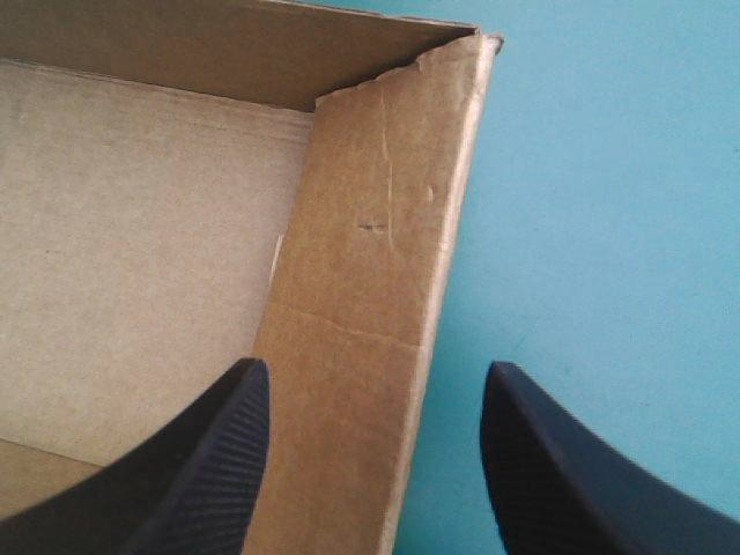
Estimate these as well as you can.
end effector aim correction toward the box @ [232, 174]: 6.5 centimeters to the left, 1.2 centimeters up
